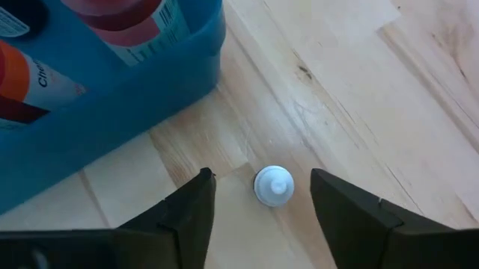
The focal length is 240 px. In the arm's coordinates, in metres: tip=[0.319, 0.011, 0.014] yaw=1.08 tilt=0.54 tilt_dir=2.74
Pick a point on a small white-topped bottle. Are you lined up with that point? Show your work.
Small white-topped bottle: at (273, 186)
Where the gripper would land: (263, 177)
Offset right in the picture ≈ 0.003 m
Offset up in the picture ≈ -0.004 m
Picture right, in the arm's axes = (cos(yaw), sin(yaw)) = (cos(1.08), sin(1.08)) = (0.471, 0.882)
Picture up, in the arm's axes = (-sin(yaw), cos(yaw)) = (-0.882, 0.471)
Move = offset right × picture right + offset up × picture up = 0.003 × (0.471, 0.882) + (-0.004) × (-0.882, 0.471) = (0.005, 0.001) m
Goal = tip + move = (0.319, 0.011) + (0.005, 0.001) = (0.324, 0.012) m
Length of the move = √(0.005² + 0.001²) = 0.005 m
Lined up (within 0.02 m)? 0.005 < 0.02, so yes
